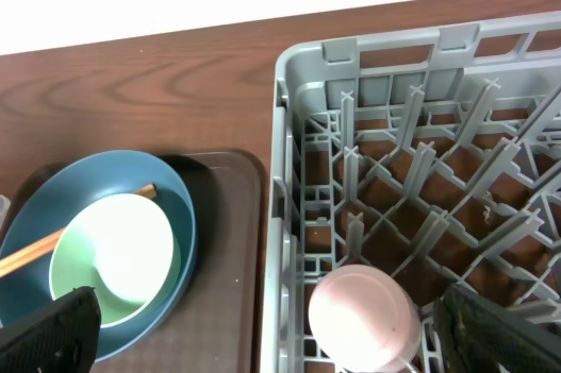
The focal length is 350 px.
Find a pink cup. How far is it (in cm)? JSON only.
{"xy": [362, 317], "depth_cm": 19.5}
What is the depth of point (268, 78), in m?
0.429
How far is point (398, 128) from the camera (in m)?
0.321
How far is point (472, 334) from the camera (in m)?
0.081
